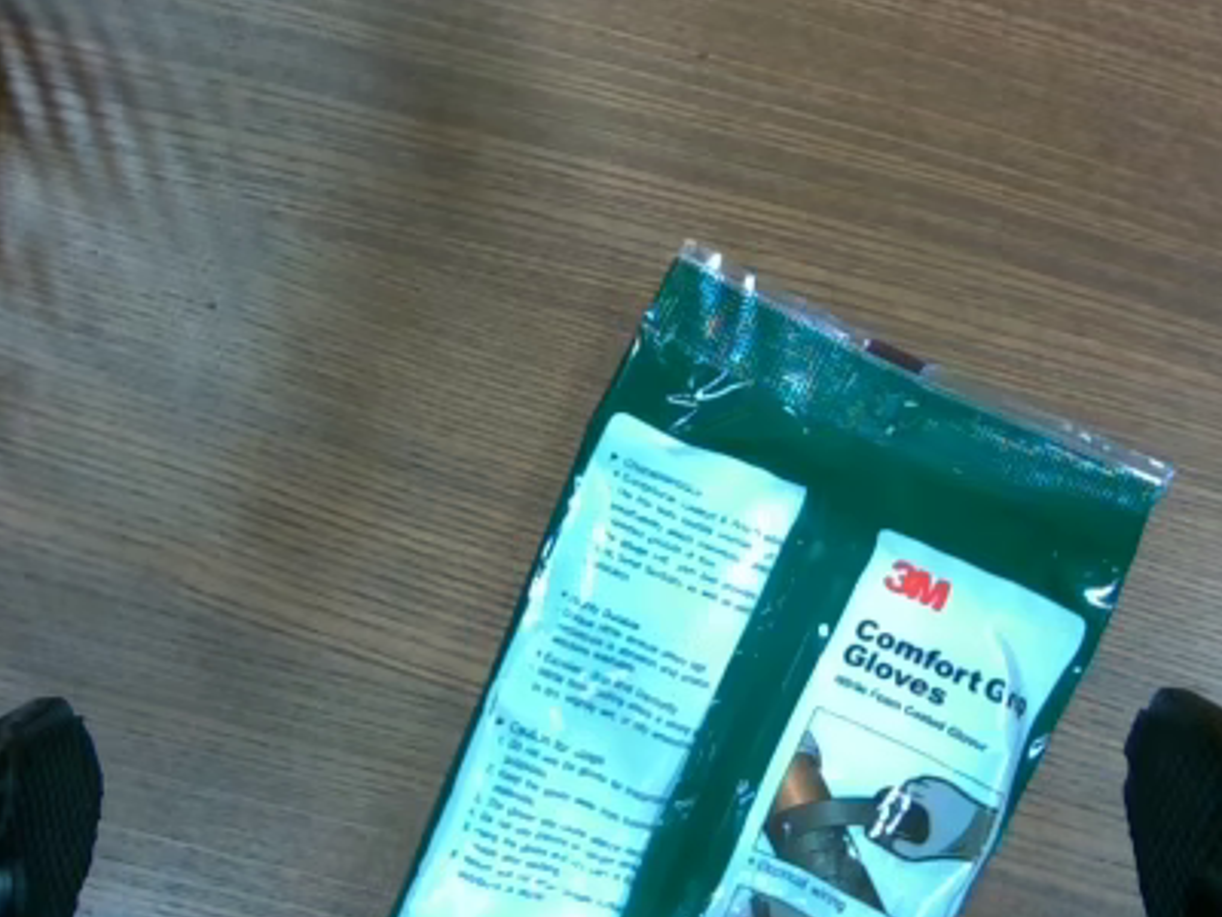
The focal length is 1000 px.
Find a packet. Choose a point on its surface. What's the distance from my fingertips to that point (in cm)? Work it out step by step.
Where the fingertips would meet: pixel (604, 753), depth ≈ 9.5 cm
Packet: pixel (844, 536), depth ≈ 24.2 cm
Forward = object depth − fingertip depth = 24.2 − 9.5 = 14.7 cm
Right of the fingertips ≈ 5.7 cm
Down from the fingertips ≈ -0.1 cm
Total distance = √(forward² + right² + down²) = √(14.7² + 5.7² + (-0.1)²) = 15.8 cm
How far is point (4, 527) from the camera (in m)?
0.247
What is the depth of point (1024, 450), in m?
0.251
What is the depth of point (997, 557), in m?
0.245
